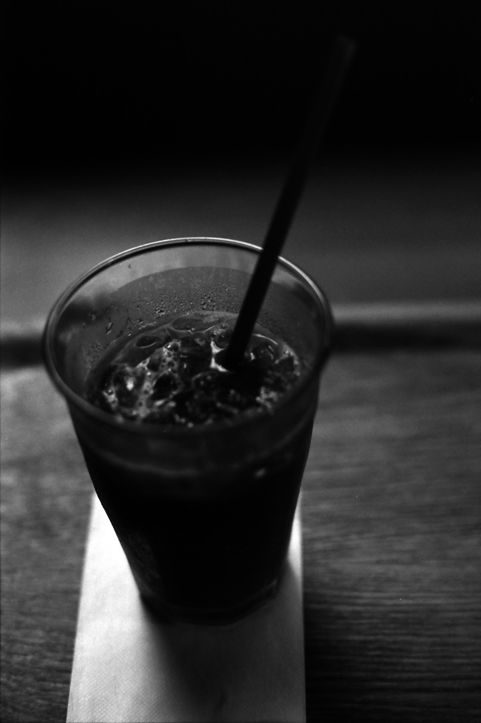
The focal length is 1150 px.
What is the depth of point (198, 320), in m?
0.44
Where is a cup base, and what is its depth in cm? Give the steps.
Location: (210, 613)
Opposite edges: (149, 610), (275, 596)
Size in the image = sqrt((275 - 149)^2 + (610 - 596)^2) = 127 px
True size: about 4.8 cm
Depth = focal length * true size / size in the image = 1150 * 4.8 / 127 = 43.5 cm
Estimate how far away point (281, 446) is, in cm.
38.4
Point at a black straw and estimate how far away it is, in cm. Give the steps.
Location: (288, 198)
Opposite edges: (231, 369), (346, 39)
Size in the image = sqrt((346 - 231)^2 + (369 - 39)^2) = 349 px
True size: about 10.9 cm
Depth = focal length * true size / size in the image = 1150 * 10.9 / 349 = 35.9 cm
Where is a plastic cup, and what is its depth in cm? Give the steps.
Location: (193, 472)
Opposite edges: (167, 241), (219, 622)
Size in the image = sqrt((219 - 167)^2 + (622 - 241)^2) = 385 px
True size: about 13.6 cm
Depth = focal length * true size / size in the image = 1150 * 13.6 / 385 = 40.6 cm
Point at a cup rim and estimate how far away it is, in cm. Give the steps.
Location: (170, 427)
Opposite edges: (44, 358), (330, 330)
Size in the image = sqrt((330 - 44)^2 + (358 - 330)^2) = 287 px
True size: about 9.4 cm
Depth = focal length * true size / size in the image = 1150 * 9.4 / 287 = 37.7 cm
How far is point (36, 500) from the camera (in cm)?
48.4
